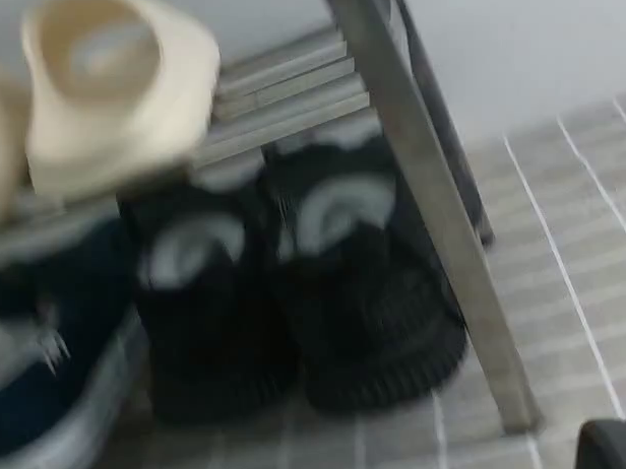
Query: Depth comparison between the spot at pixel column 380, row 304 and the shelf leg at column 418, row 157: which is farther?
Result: spot at pixel column 380, row 304
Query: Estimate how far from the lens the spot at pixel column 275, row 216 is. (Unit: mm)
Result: 567
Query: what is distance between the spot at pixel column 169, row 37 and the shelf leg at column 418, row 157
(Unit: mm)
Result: 152
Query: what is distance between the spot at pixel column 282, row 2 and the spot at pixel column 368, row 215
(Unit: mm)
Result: 274
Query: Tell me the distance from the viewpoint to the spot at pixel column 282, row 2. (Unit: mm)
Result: 749
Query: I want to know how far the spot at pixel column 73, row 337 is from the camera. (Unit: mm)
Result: 538
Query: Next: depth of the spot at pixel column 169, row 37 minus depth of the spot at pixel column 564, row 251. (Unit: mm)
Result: -157
